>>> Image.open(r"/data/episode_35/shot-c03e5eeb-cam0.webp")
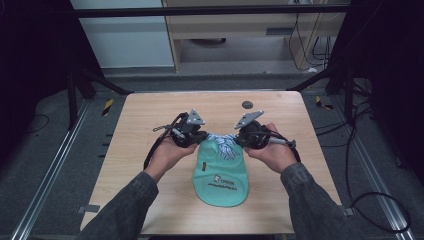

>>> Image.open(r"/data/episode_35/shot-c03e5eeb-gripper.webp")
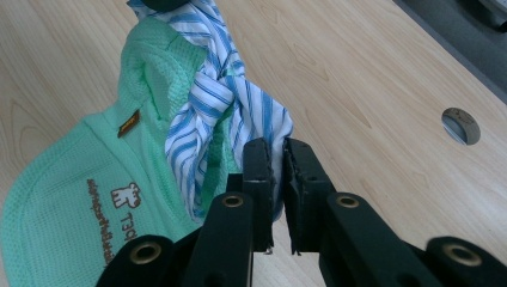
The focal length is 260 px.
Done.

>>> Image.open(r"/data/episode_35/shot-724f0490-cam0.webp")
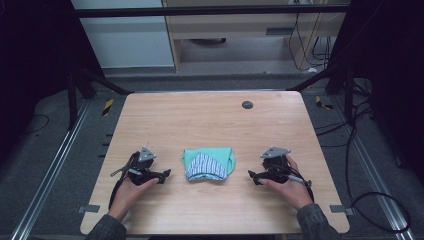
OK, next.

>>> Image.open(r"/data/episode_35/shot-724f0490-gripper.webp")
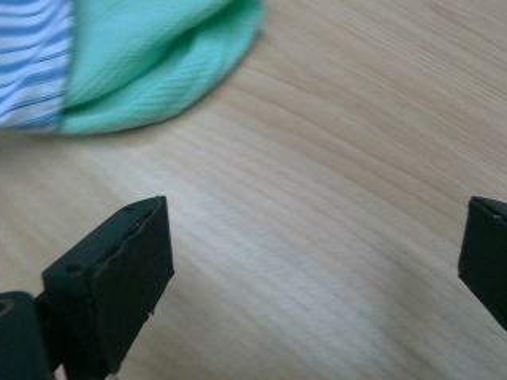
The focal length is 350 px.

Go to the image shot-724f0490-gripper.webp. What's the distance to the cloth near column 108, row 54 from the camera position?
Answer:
14.3 centimetres or so.
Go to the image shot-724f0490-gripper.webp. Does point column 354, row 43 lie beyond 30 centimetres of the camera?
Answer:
no
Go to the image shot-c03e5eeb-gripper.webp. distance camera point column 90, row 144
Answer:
I'd say 23.0 centimetres.
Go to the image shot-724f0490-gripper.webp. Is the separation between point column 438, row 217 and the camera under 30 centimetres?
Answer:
yes
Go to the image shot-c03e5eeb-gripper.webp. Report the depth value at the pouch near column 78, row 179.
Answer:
Around 21.7 centimetres.
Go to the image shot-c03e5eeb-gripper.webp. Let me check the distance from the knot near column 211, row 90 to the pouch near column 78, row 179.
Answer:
About 18.4 centimetres, straight-line.
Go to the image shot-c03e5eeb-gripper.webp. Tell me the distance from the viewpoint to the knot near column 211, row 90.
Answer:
9.9 centimetres from the camera.
